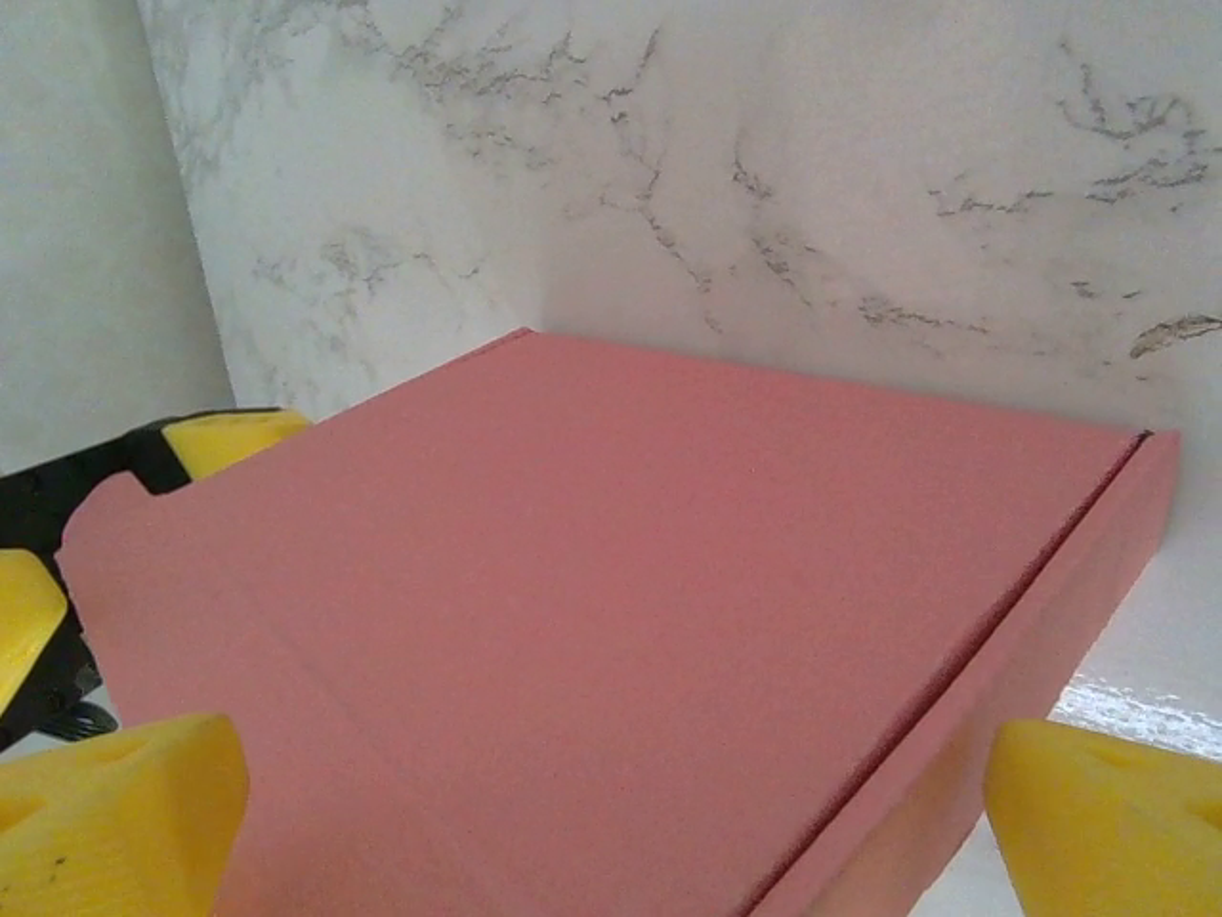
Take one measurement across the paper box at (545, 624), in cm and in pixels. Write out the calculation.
Real size ≈ 19.6 cm
Endpoints: (84, 624), (1102, 624)
Size in the image = 1102 - 84 = 1018 px
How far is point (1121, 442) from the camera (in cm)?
13.5
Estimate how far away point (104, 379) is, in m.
0.661
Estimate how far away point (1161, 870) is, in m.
0.065
